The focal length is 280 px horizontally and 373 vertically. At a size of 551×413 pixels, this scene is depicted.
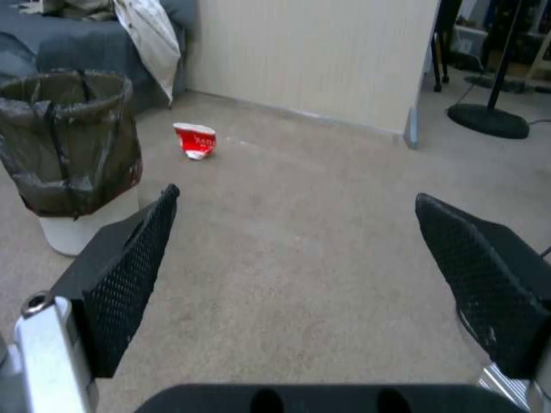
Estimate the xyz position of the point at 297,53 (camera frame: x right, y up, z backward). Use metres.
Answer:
(0.105, 0.556, -1.342)

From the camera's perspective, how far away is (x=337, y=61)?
130.4 centimetres

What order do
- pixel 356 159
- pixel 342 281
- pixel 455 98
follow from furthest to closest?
pixel 455 98
pixel 356 159
pixel 342 281

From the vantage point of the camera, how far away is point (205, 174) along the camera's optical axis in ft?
2.971

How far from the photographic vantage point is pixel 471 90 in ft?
7.265

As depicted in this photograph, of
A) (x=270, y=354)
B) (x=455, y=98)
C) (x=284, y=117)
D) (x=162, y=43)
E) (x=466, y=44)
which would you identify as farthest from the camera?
(x=466, y=44)

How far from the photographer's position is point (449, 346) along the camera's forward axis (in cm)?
50.3

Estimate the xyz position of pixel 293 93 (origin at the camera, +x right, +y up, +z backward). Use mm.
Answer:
(90, 434, -1409)

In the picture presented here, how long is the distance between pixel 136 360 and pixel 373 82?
1.245 metres

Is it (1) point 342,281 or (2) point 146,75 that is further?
(2) point 146,75

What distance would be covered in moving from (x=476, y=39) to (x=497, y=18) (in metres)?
0.400

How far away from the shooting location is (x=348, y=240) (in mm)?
713

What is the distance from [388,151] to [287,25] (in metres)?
0.643

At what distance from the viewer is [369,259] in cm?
66.2

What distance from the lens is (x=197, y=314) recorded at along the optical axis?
514 mm

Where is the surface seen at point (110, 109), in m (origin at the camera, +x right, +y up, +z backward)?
(-0.312, 0.140, -0.527)

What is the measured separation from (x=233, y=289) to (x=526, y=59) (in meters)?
3.845

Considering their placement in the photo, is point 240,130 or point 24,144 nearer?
point 24,144

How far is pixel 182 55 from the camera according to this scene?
4.845 feet

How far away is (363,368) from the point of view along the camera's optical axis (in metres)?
0.462

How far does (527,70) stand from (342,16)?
116.04 inches

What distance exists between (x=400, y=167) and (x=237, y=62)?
88.7 centimetres
